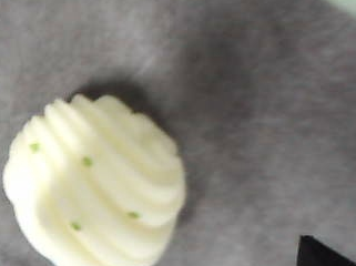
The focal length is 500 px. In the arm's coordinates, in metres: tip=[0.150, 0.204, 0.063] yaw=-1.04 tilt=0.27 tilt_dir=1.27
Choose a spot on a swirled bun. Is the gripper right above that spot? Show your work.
Swirled bun: at (96, 189)
Where the gripper would land: (156, 232)
Gap right in the picture ~ -0.016 m
Gap up in the picture ~ 0.012 m
Picture right, in the arm's axes = (cos(yaw), sin(yaw)) = (cos(-1.04), sin(-1.04)) = (0.506, -0.862)
Picture up, in the arm's axes = (-sin(yaw), cos(yaw)) = (0.862, 0.506)
Move = gap right * picture right + gap up * picture up = -0.016 * (0.506, -0.862) + 0.012 * (0.862, 0.506) = (0.002, 0.020) m
Target = tip + move = (0.150, 0.204) + (0.002, 0.020) = (0.152, 0.224) m
Distance to move = sqrt(0.002**2 + 0.020**2) = 0.02010 m
Lined up (within 0.02 m)? 0.02010 >= 0.02, so no
